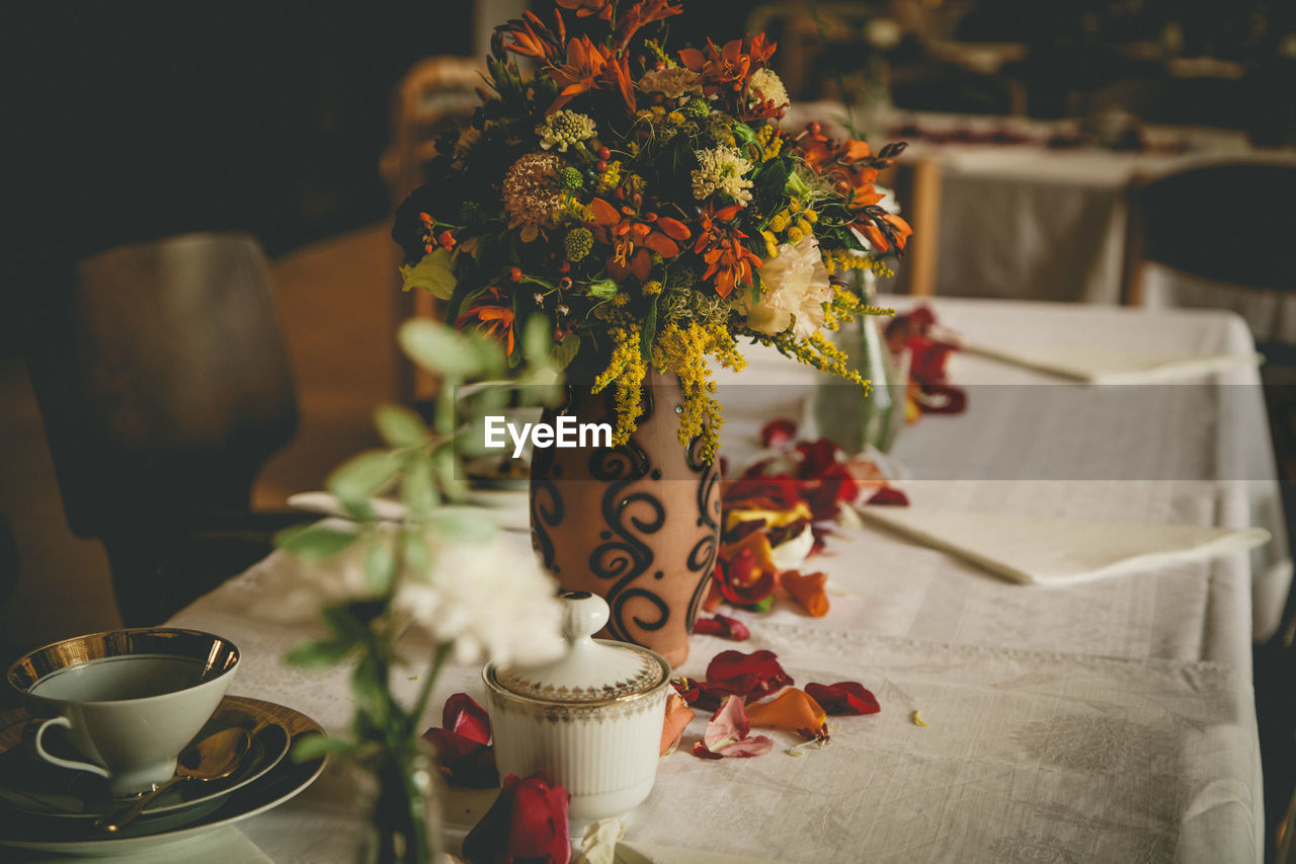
further back: the white teacup with gold rim @ (126,698) or pixel (1025,672):
pixel (1025,672)
depth of the sugar bowl lid (meters):
0.865
camera range to the lidded sugar bowl @ (583,716) (meters):
0.848
the lidded sugar bowl @ (583,716) ↔ the sugar bowl lid @ (586,663) distance (meters):
0.029
measured distance the terracotta vase @ (632,518) to the white folded napkin @ (1060,541) (meters):
0.409
viewer distance to the white carnation @ (791,291) (meters):
0.975
